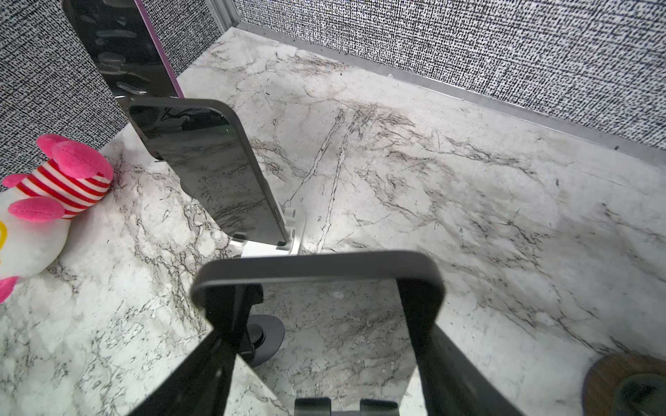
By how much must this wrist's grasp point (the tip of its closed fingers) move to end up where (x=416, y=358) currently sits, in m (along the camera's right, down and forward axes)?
(0.039, 0.010, 0.000)

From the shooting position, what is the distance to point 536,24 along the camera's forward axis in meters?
0.259

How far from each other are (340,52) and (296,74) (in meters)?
0.096

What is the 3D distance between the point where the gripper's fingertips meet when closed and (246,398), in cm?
19.0

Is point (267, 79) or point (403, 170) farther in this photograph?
point (267, 79)

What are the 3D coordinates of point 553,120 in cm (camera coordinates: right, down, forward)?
(29.5, -9.4, 29.8)

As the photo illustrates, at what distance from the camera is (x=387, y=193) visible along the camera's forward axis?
10.99 inches

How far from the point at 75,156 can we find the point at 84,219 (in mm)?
107

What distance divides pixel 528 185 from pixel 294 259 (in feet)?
0.993

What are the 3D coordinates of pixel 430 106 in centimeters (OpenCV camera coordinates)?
(14.9, -12.0, 32.1)

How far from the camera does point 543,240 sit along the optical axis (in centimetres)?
23.2

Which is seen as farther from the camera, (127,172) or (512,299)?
(127,172)

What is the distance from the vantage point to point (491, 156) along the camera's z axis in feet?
0.908

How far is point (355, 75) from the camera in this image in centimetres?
37.1

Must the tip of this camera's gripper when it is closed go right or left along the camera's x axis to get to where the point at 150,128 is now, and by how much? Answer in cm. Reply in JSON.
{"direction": "left", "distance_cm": 10.6}

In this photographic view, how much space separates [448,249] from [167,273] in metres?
0.325

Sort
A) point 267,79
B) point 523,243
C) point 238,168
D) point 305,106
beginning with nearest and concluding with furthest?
point 238,168 → point 523,243 → point 305,106 → point 267,79

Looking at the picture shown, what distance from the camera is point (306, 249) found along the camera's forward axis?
267mm

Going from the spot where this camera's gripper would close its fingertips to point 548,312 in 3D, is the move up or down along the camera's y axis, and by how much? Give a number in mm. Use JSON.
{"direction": "down", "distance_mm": 44}

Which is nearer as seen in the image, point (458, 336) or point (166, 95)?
point (458, 336)

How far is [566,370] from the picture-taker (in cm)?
19.0

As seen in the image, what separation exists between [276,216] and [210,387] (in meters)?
0.126

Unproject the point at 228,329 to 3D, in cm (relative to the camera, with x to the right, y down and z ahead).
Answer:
(-3.4, 4.4, 8.4)

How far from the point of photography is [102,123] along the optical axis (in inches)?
17.51

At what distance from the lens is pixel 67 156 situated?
27.8 centimetres

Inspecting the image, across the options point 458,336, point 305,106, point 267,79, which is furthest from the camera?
point 267,79

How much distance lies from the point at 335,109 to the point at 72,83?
0.446 meters
